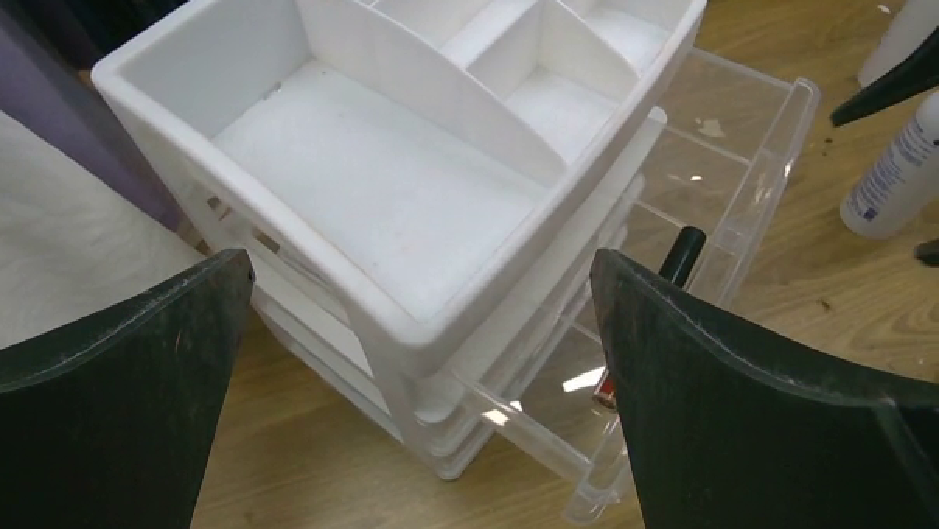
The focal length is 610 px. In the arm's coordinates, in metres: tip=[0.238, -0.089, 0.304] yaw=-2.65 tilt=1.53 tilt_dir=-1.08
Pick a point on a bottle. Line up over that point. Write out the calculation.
Bottle: at (899, 184)
Where the gripper would land: (462, 499)
Offset right in the image ≈ 0.312 m
Offset up in the image ≈ 0.181 m
Image right, in the arm's axes = (cos(yaw), sin(yaw)) = (cos(-2.65), sin(-2.65)) = (-0.882, -0.472)
Image up, in the arm's axes = (-sin(yaw), cos(yaw)) = (0.472, -0.882)
Move = offset right * image right + offset up * image up = 0.312 * (-0.882, -0.472) + 0.181 * (0.472, -0.882) = (-0.190, -0.307) m
Target = tip + move = (0.238, -0.089) + (-0.190, -0.307) = (0.048, -0.396) m
Distance to move = sqrt((-0.190)^2 + (-0.307)^2) = 0.361 m
Lined up before the move (within 0.02 m)? 0.361 >= 0.02, so no
